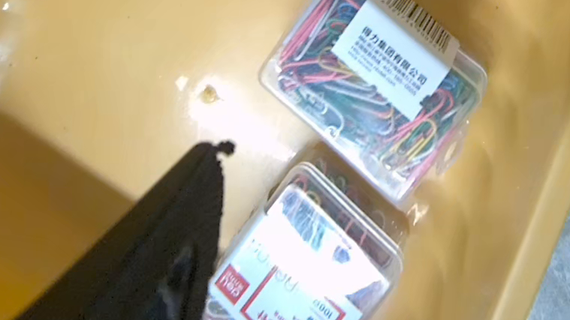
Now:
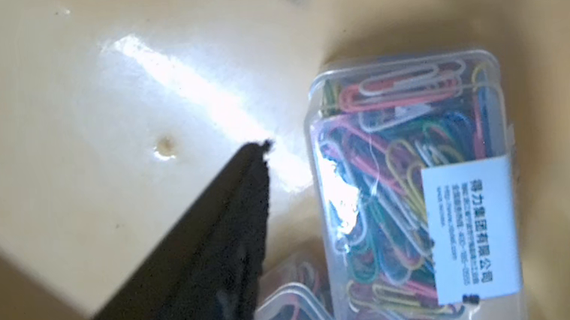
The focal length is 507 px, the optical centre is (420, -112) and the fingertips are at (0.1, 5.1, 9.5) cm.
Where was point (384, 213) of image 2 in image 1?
[343, 95]
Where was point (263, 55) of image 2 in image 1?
[253, 10]
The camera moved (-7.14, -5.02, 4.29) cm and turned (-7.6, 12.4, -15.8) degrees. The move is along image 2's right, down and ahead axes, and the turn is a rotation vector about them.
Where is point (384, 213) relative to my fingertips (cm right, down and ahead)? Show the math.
Match in image 1: (343, 95)
Lens distortion: small
Without the rotation = (343, 95) rotated by (7.6, -12.4, 15.8) degrees = (185, -12)
Disparity in y = -12 − 213 = -225 px
Pixels from centre = -12 − (-112) = 100 px
Depth = (focal length × move down − pixels from centre × move ahead) / disparity = (507 × (-5.02) − 100 × 4.29) / (-225) = (-2545.14 − 429) / (-225) = -2974.14 / (-225) = 13.2 cm
Right of the camera ≈ -0.9 cm
Down from the camera ≈ 7.9 cm
From the fingertips = (right, down, depth) − fingertips = (-0.9, 7.9, 13.2) − (0.1, 5.1, 9.5) = (-1.0, 2.8, 3.7) cm
Between the fingers? no
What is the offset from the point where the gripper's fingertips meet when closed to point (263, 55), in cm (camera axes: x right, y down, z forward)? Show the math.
Match in image 1: (253, 10)
Lens distortion: small
Without the rotation = (253, 10) rotated by (7.6, -12.4, 15.8) degrees = (104, -120)
Disparity in y = -120 − 55 = -175 px
Pixels from centre = -120 − (-112) = -8 px
Depth = (focal length × move down − pixels from centre × move ahead) / disparity = (507 × (-5.02) − (-8) × 4.29) / (-175) = (-2545.14 − (-34.32)) / (-175) = -2510.82 / (-175) = 14.3 cm
Right of the camera ≈ -4.5 cm
Down from the camera ≈ 4.4 cm
From the fingertips = (right, down, depth) − fingertips = (-4.5, 4.4, 14.3) − (0.1, 5.1, 9.5) = (-4.6, -0.7, 4.8) cm
Between the fingers? no
